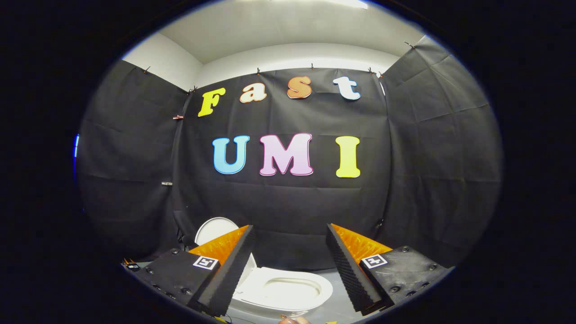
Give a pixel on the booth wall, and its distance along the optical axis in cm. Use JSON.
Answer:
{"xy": [288, 202], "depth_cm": 86.7}

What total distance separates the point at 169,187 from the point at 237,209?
2.556 ft

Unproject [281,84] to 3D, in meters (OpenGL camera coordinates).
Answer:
(-0.088, 0.770, -1.013)

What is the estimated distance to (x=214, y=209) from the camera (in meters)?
0.965

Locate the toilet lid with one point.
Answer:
[211,229]

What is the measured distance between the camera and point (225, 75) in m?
1.577

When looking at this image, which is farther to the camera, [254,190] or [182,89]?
[182,89]

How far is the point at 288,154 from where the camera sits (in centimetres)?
89.5

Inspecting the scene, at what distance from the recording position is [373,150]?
2.703 feet

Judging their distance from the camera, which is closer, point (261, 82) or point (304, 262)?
point (304, 262)

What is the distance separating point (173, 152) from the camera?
41.51 inches

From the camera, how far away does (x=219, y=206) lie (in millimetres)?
954

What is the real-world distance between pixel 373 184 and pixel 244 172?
2.689 ft

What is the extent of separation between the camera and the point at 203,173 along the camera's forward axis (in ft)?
3.259

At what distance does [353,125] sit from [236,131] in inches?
32.08

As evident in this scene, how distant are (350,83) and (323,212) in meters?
1.104

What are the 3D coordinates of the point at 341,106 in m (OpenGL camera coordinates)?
(0.342, 0.485, -0.901)

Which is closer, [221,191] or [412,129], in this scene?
[412,129]

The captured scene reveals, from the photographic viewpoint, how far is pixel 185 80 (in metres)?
1.559
